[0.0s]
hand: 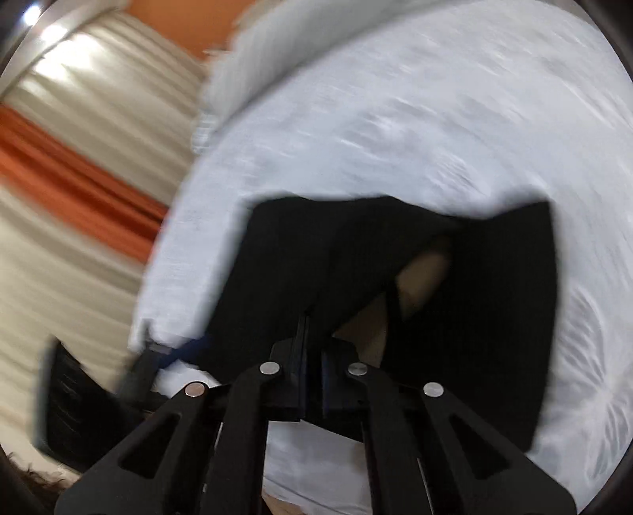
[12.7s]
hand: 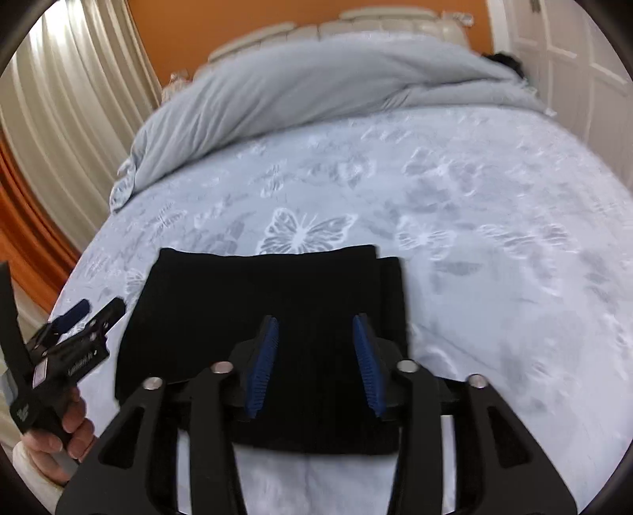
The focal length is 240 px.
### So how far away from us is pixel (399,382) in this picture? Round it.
7 cm

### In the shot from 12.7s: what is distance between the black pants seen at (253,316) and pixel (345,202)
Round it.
22 cm

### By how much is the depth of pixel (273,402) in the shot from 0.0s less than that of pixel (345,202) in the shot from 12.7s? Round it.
28 cm

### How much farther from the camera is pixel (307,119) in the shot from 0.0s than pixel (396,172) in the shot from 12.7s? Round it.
10 cm

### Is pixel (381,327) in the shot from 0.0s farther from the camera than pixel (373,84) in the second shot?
no

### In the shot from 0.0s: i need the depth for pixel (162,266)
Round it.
72 cm

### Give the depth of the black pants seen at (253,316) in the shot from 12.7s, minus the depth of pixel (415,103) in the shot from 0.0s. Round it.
-9 cm

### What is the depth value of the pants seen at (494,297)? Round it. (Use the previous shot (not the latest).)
14 cm

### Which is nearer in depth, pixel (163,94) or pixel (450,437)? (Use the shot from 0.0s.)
pixel (450,437)

